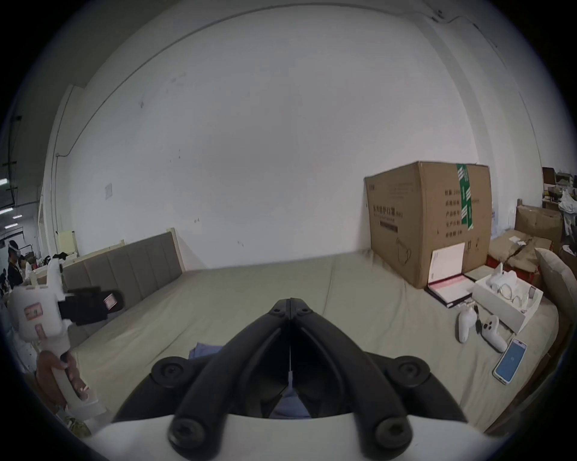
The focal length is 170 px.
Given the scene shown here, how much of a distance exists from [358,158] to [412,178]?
0.588 metres

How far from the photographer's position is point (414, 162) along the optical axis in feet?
1.562

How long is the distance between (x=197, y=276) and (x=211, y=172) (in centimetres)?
77.0

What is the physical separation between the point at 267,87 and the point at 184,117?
0.735 m

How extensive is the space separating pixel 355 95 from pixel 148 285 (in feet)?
6.420

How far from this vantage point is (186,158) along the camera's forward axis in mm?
1121

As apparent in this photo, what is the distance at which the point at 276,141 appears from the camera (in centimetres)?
105.7

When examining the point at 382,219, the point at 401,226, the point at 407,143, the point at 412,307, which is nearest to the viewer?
the point at 412,307

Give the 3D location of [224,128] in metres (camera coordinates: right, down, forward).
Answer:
(-0.472, -0.759, 1.061)

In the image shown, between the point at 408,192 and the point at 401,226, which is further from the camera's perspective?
the point at 401,226

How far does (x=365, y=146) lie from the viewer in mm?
1004

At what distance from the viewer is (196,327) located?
52.7 centimetres

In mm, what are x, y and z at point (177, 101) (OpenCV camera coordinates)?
(-1010, -1170, 1032)

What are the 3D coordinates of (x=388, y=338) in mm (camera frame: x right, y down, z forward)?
(279, 302, 362)

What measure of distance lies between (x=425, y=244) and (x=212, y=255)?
4.359 ft

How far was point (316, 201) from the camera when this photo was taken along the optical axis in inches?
43.73

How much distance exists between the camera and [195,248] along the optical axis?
124.2cm

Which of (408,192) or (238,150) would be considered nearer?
(408,192)

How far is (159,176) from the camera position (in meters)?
1.164

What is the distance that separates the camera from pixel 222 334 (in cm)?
49.4

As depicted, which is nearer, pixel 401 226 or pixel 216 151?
pixel 401 226

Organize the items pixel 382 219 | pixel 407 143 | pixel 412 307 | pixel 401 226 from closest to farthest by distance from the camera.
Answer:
pixel 412 307 < pixel 401 226 < pixel 382 219 < pixel 407 143

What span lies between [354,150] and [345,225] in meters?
0.521
